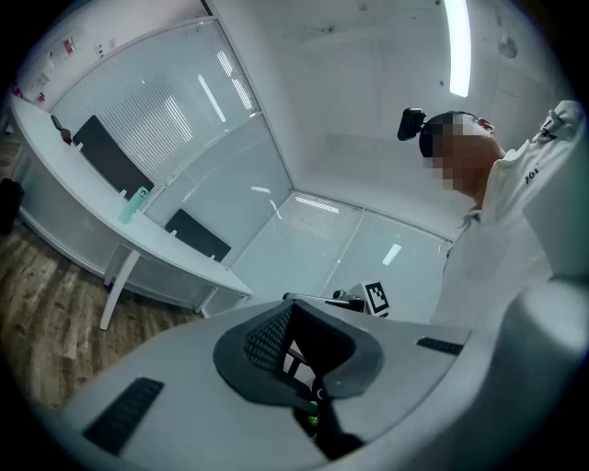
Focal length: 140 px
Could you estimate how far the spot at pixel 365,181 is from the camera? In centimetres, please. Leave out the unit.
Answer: 198.5
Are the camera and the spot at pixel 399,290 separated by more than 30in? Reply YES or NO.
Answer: YES
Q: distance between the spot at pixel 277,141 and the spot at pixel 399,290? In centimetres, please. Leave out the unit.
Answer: 227.3
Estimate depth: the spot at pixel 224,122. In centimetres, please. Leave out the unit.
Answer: 108.3
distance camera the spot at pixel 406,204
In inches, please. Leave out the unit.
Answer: 62.2
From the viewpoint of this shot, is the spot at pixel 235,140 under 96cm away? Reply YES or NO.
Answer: NO
